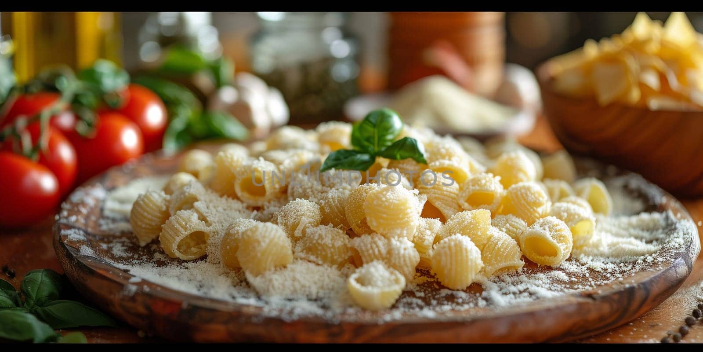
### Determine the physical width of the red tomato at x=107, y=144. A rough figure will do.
~0.04 m

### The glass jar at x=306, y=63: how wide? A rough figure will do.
~0.07 m

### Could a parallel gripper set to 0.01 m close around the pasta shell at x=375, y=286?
No

